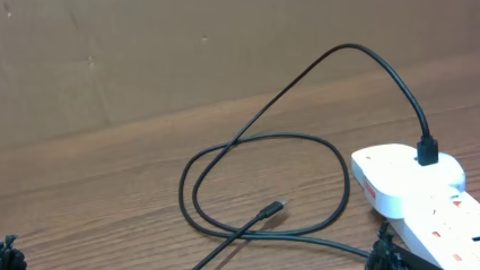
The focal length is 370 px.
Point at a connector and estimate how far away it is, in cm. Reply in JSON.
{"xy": [428, 142], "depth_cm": 28.1}
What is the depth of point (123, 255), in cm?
35.9
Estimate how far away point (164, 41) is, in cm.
59.3
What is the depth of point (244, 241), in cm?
33.9
